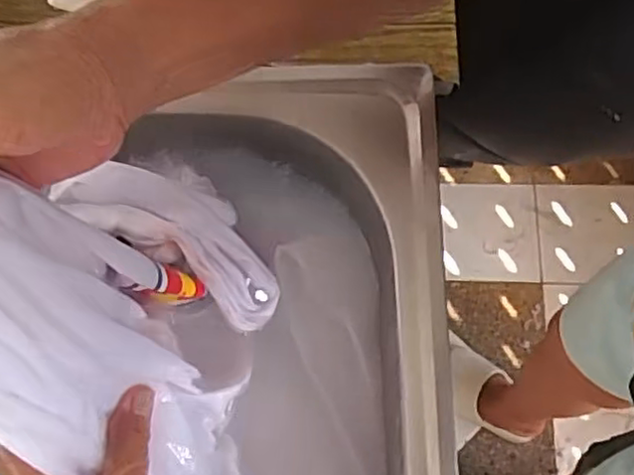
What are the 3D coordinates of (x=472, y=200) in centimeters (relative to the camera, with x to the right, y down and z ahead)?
(29.4, -6.9, 130.4)

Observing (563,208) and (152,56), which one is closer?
(152,56)

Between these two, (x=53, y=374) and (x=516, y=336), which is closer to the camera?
(x=53, y=374)

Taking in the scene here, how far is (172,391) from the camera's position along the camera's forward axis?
1.211 ft

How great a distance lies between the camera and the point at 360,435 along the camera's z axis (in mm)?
395

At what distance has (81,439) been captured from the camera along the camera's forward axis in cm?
30.8

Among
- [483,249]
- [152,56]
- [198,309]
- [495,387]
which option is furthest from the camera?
[483,249]

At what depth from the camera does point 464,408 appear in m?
1.131

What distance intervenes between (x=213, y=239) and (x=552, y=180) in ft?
3.437

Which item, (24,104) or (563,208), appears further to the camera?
(563,208)

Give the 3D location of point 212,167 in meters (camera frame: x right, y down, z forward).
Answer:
(-0.071, -0.047, 0.458)

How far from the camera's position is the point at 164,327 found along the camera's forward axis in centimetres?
40.0

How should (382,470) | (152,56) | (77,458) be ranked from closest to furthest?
1. (152,56)
2. (77,458)
3. (382,470)

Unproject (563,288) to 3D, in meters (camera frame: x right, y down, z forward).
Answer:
(0.446, 0.094, 1.236)

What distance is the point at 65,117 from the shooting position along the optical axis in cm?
24.6

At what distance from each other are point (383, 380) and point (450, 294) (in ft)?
2.770

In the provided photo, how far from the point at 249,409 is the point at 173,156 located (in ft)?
0.577

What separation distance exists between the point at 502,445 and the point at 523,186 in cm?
48.9

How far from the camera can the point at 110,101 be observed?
0.864ft

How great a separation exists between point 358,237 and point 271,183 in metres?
0.073

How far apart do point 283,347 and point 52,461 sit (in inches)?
6.26

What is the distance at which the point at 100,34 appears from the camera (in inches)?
10.12

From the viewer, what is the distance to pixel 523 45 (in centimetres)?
78.2
